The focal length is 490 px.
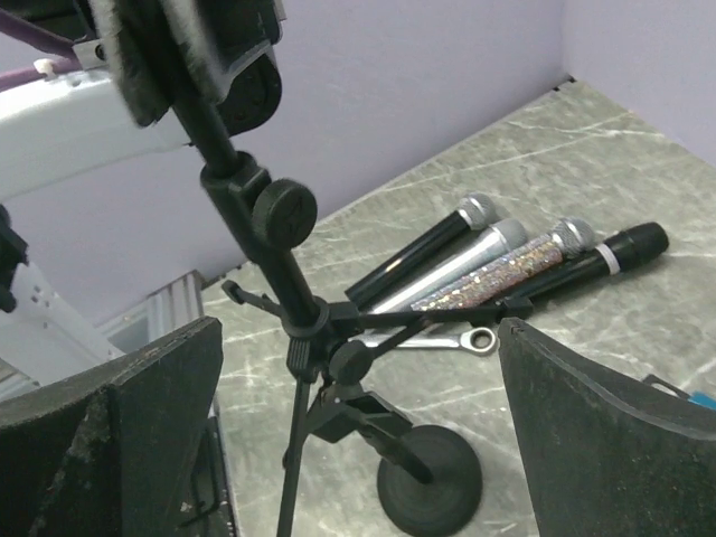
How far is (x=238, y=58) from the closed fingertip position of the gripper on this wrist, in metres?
0.093

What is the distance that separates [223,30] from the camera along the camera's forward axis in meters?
0.166

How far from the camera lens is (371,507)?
506 millimetres

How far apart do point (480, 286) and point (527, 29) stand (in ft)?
1.416

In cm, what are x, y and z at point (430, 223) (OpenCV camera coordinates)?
(10.5, -6.6, 70.2)

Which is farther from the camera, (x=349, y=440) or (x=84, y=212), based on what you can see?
(x=84, y=212)

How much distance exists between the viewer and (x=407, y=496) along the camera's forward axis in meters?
0.489

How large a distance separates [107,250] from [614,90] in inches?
31.44

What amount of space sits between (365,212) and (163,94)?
25.56 inches

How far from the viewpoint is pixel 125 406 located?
95 millimetres

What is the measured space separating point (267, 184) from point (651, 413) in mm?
122

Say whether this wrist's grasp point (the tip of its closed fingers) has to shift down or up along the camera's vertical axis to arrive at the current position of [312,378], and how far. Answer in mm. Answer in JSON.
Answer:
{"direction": "down", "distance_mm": 32}

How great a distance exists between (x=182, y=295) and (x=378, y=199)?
0.356 meters

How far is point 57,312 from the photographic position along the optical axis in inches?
16.29

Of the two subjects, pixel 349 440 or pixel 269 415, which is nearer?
pixel 349 440

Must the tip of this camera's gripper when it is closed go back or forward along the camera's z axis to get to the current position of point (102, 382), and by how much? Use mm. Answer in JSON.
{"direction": "back", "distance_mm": 55}

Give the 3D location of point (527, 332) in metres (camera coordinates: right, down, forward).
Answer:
(0.043, 0.016, 0.122)

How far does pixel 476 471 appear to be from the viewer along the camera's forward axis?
47.9cm

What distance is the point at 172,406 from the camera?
116 millimetres

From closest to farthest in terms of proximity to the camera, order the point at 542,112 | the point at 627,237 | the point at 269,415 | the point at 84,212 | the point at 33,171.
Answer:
the point at 33,171, the point at 627,237, the point at 269,415, the point at 84,212, the point at 542,112

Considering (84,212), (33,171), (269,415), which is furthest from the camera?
(84,212)

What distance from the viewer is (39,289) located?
1.312ft

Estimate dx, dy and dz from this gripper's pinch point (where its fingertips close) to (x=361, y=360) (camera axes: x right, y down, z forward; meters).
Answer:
(0.002, 0.024, 0.072)

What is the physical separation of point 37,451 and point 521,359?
0.332 feet

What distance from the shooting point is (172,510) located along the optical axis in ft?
0.381

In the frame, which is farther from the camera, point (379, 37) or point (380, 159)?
point (380, 159)

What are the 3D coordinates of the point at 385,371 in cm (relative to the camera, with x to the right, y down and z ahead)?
(3.4, 12.6, 59.2)
